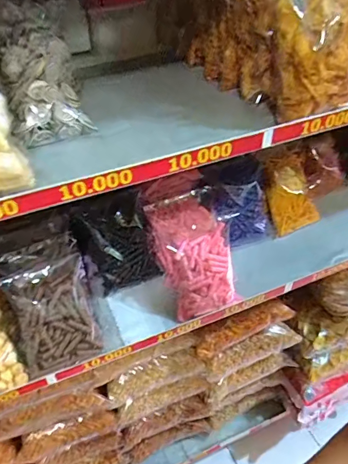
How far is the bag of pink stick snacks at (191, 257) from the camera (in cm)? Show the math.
Edges: (174, 197), (212, 312)
Physical span ≈ 23.4 cm
Span in the image = √((212 - 174)² + (312 - 197)²) = 121 px
Focal length ≈ 410 px
Depth = focal length × physical span / span in the image = 410 × 23.4 / 121 = 79.3 cm
